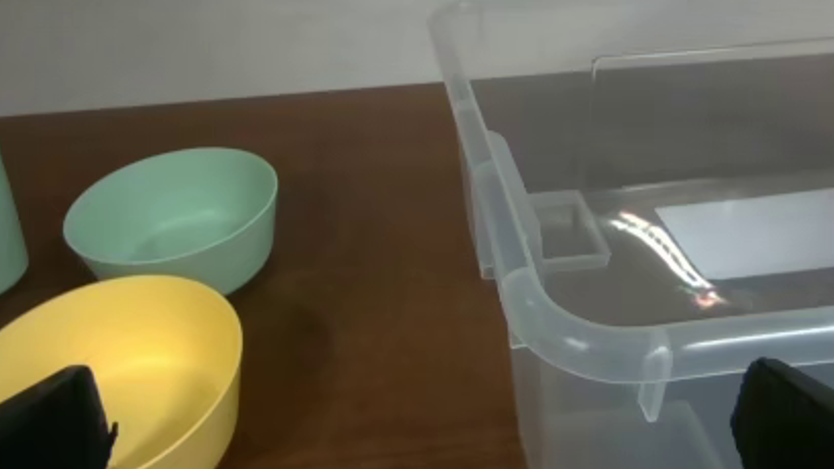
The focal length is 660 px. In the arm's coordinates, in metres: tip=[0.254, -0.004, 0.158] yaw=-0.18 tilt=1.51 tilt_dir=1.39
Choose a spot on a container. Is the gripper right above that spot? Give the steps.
Container: pixel (773, 151)
Spot straight below the gripper: below the picture
Offset right in the picture ≈ 0.222 m
Offset up in the picture ≈ 0.318 m
Picture right, in the arm's axes = (cos(yaw), sin(yaw)) = (cos(-0.18), sin(-0.18)) = (0.984, -0.179)
Picture up, in the arm's axes = (-sin(yaw), cos(yaw)) = (0.179, 0.984)
Move = offset right * picture right + offset up * picture up = 0.222 * (0.984, -0.179) + 0.318 * (0.179, 0.984) = (0.275, 0.273) m
New position = tip + move = (0.254, -0.004) + (0.275, 0.273) = (0.529, 0.269) m
Distance to move = sqrt(0.275^2 + 0.273^2) = 0.387 m
Lined up (within 0.02 m)? 0.387 >= 0.02, so no
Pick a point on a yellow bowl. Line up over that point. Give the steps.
Yellow bowl: pixel (147, 327)
Spot straight below the gripper: below the picture
Offset right in the picture ≈ -0.142 m
Offset up in the picture ≈ 0.170 m
Picture right, in the arm's axes = (cos(yaw), sin(yaw)) = (cos(-0.18), sin(-0.18)) = (0.984, -0.179)
Picture up, in the arm's axes = (-sin(yaw), cos(yaw)) = (0.179, 0.984)
Move = offset right * picture right + offset up * picture up = -0.142 * (0.984, -0.179) + 0.170 * (0.179, 0.984) = (-0.109, 0.193) m
New position = tip + move = (0.254, -0.004) + (-0.109, 0.193) = (0.145, 0.189) m
Distance to move = sqrt((-0.109)^2 + 0.193^2) = 0.222 m
Lined up before moving (within 0.02 m)? 0.222 >= 0.02, so no
